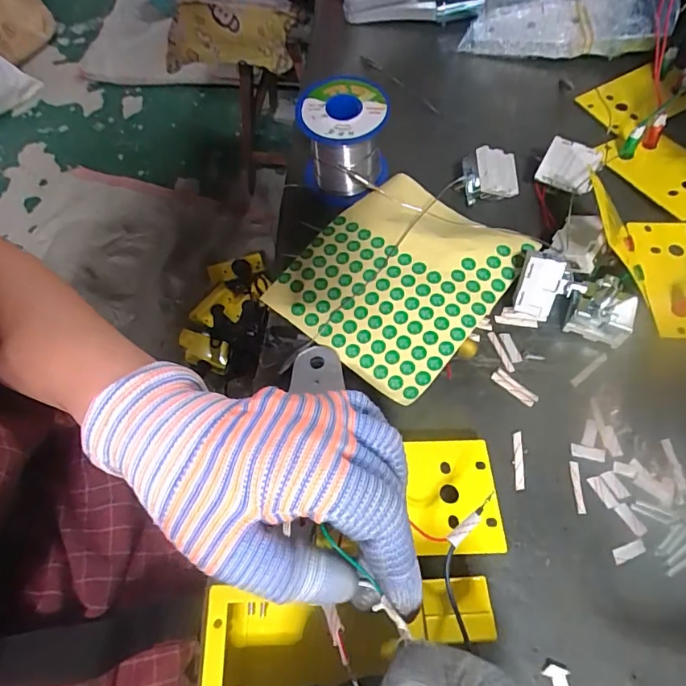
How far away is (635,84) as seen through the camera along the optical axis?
0.415 meters

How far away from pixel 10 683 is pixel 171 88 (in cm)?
202.1

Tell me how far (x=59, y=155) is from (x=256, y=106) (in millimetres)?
773

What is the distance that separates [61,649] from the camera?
0.874 ft

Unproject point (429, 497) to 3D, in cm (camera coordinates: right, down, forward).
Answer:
(4.6, 8.2, 25.2)

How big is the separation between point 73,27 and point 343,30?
218.3 centimetres

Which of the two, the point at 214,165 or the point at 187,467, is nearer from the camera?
the point at 187,467

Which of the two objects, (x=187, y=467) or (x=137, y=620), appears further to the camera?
(x=137, y=620)

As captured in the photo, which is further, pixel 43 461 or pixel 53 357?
pixel 43 461

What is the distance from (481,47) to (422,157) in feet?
0.442

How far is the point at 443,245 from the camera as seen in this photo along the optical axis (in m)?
0.330

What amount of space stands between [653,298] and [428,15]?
1.162 feet

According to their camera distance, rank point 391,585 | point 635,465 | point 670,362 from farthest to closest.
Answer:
point 670,362
point 635,465
point 391,585

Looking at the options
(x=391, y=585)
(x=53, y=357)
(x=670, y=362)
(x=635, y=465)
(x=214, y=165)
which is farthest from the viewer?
(x=214, y=165)

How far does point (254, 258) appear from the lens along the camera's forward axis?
115.0cm

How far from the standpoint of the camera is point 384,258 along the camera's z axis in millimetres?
328

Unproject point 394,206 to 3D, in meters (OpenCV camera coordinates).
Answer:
(0.039, -0.102, 0.354)

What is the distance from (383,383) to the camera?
0.298m

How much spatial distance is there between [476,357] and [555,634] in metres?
0.156

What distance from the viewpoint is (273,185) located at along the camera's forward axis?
4.835 feet

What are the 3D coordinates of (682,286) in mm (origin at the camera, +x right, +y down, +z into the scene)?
(230, -39, 321)

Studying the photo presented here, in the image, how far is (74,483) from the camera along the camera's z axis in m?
0.325

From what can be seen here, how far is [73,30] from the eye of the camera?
2024mm
